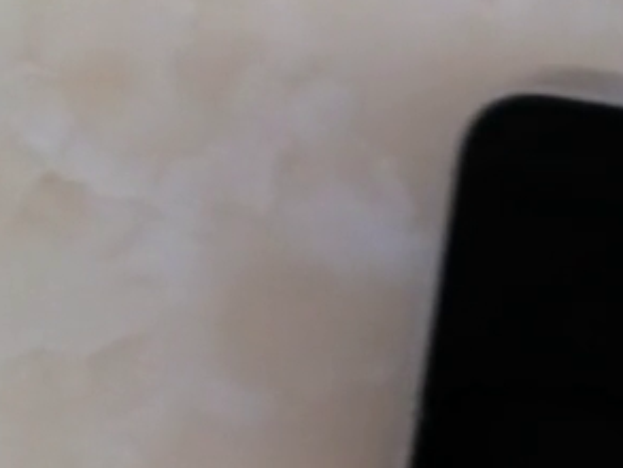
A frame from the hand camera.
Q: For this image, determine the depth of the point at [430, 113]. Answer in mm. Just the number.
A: 172
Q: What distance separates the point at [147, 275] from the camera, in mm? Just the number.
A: 171
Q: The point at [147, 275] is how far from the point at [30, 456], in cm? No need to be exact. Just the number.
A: 3
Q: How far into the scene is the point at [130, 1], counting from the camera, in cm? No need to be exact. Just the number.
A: 18
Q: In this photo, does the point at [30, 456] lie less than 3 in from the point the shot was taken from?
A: no
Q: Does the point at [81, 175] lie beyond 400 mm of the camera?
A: no
